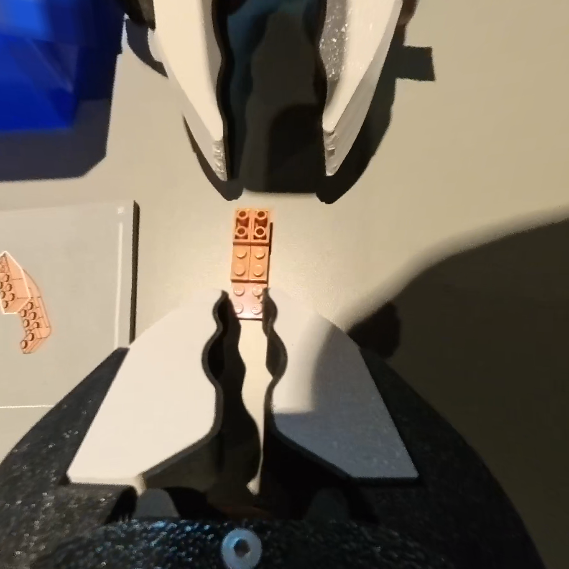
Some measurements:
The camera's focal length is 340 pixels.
<question>I want to know how far the point at (154, 432) is from the camera. Give it in mm. Reply in plain English.</question>
<answer>It's 64 mm away.</answer>
<question>the depth at the point at (325, 256)? Give it in mm. Reply in plain English.</question>
<answer>Estimated at 157 mm.</answer>
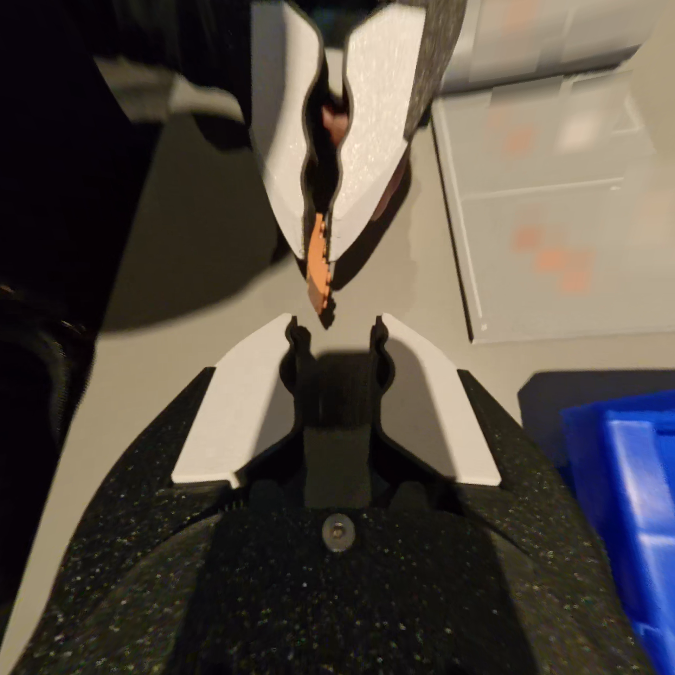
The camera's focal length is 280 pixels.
<question>I want to know how far the point at (3, 434) is from the camera. Give it in mm. Reply in plain English.</question>
<answer>It's 148 mm away.</answer>
<question>the depth at the point at (473, 288)? Give it in mm. Reply in plain English.</question>
<answer>Estimated at 164 mm.</answer>
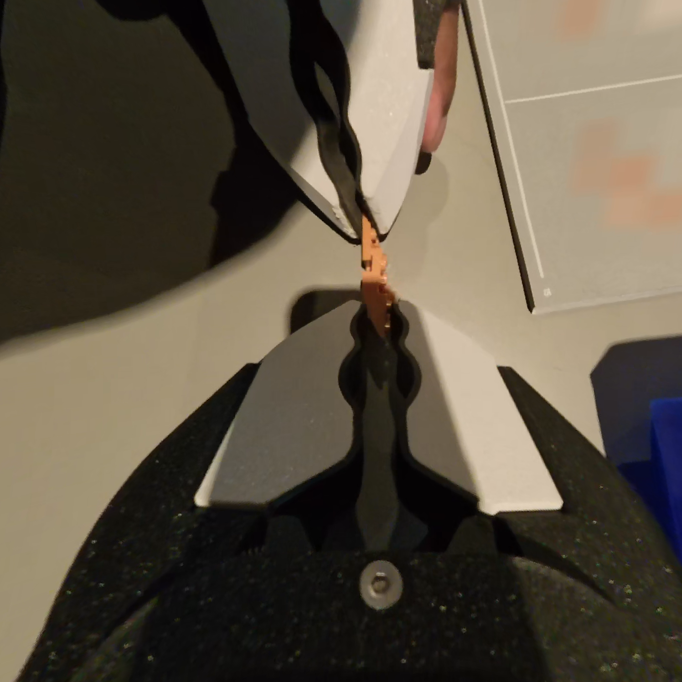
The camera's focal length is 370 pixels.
<question>I want to know how far the point at (203, 46) is from the camera. Give it in mm. Reply in plain English.</question>
<answer>It's 118 mm away.</answer>
<question>the depth at the point at (498, 228)? Give it in mm. Reply in plain English.</question>
<answer>Estimated at 151 mm.</answer>
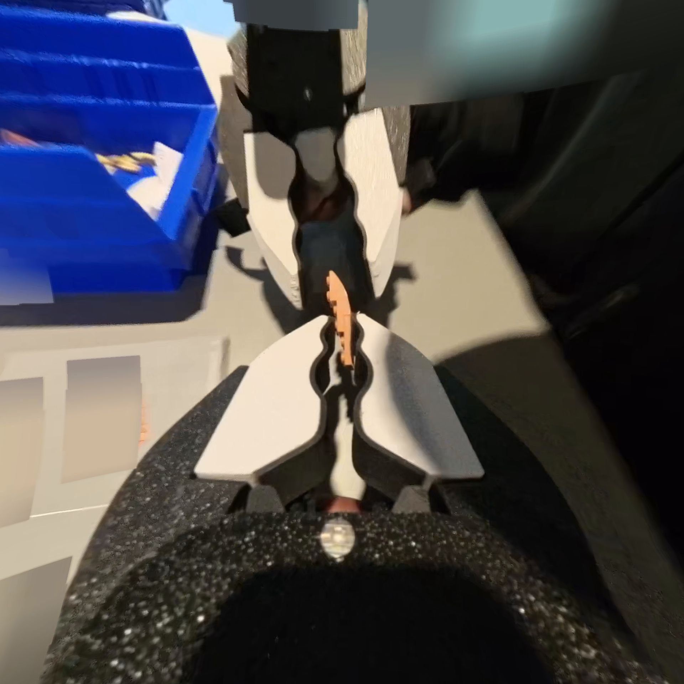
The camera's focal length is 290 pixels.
<question>I want to know how far the point at (445, 139) is from the camera. Give it in mm. Reply in plain English.</question>
<answer>It's 269 mm away.</answer>
<question>the depth at the point at (528, 359)? Give it in mm. Reply in plain English.</question>
<answer>Estimated at 207 mm.</answer>
